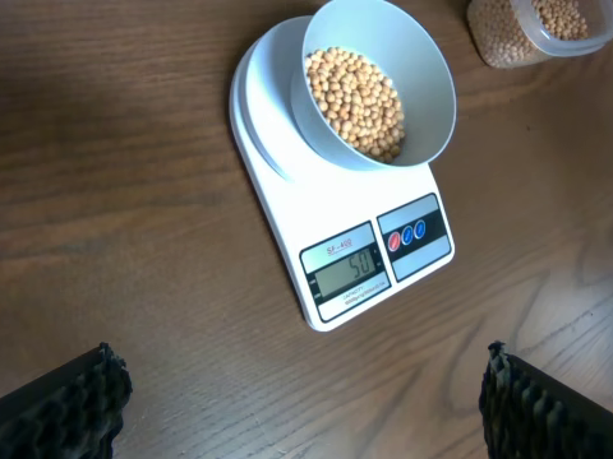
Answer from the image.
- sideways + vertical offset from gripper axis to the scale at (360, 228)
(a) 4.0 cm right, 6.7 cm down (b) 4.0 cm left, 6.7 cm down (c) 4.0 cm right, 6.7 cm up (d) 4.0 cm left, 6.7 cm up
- a
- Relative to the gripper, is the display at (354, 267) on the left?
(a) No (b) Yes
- a
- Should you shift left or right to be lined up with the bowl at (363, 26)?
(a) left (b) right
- b
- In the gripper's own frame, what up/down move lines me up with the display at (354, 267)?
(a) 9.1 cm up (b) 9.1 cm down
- b
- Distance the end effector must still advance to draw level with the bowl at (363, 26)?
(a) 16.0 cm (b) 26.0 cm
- b
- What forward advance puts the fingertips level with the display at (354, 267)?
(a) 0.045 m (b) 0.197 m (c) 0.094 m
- b
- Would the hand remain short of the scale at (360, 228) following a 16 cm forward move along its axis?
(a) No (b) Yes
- b
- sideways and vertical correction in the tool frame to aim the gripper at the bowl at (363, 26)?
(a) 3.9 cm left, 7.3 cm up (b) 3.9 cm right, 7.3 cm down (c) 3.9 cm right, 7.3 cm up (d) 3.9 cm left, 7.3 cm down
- c
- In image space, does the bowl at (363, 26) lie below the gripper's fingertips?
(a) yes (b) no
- b
